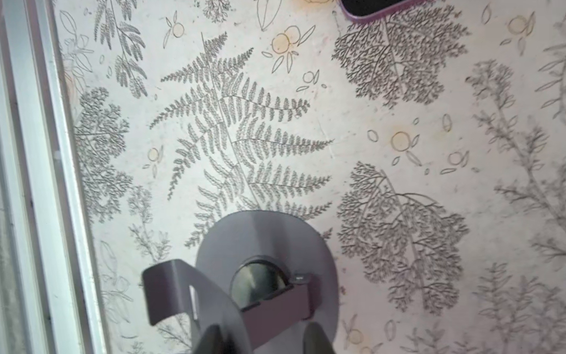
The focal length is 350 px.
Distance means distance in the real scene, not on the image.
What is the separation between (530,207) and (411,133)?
0.06 m

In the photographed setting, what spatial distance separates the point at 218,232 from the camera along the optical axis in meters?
0.20

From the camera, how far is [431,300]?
181 mm

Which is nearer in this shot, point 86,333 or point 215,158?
point 215,158

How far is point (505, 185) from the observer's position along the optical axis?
17.1 cm

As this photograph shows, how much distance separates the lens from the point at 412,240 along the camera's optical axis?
0.18 metres

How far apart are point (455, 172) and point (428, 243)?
3.5 centimetres

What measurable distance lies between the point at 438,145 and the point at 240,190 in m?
0.11

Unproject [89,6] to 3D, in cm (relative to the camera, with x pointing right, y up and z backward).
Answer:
(-13.1, 10.8, -22.2)

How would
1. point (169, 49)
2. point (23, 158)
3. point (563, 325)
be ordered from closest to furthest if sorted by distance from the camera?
point (563, 325) → point (169, 49) → point (23, 158)

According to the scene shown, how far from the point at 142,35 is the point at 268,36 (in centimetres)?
8.4

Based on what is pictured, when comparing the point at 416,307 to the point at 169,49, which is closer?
the point at 416,307

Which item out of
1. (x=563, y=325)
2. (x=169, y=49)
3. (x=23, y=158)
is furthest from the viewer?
(x=23, y=158)

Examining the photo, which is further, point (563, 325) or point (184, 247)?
point (184, 247)

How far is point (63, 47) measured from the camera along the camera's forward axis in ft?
0.74

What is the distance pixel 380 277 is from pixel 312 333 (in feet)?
0.34

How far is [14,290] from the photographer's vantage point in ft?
0.79

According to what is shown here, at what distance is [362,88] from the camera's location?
18.4cm

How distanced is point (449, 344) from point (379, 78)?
125 millimetres

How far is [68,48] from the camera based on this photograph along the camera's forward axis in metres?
0.23

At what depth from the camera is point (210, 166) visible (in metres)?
0.20

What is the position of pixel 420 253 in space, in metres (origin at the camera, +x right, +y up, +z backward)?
(0.067, -0.034, -0.181)

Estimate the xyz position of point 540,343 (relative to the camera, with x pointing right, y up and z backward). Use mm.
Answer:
(114, -69, -171)
